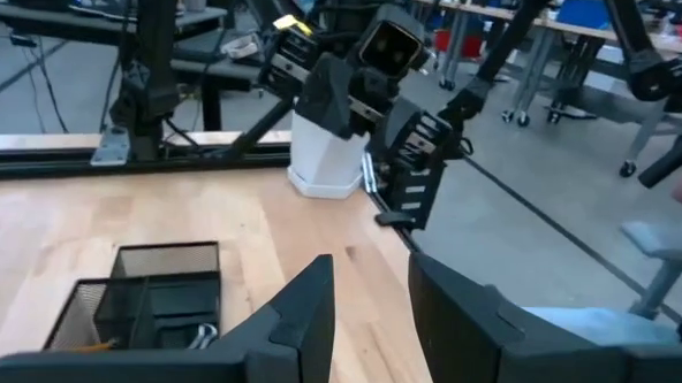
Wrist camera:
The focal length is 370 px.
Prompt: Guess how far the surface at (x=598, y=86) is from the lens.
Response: Approximately 147.6 inches

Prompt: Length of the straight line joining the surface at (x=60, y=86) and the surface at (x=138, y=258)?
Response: Approximately 140.7 inches

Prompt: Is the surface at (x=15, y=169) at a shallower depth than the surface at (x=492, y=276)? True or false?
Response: True

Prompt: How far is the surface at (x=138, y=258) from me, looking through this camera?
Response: Approximately 15.6 inches

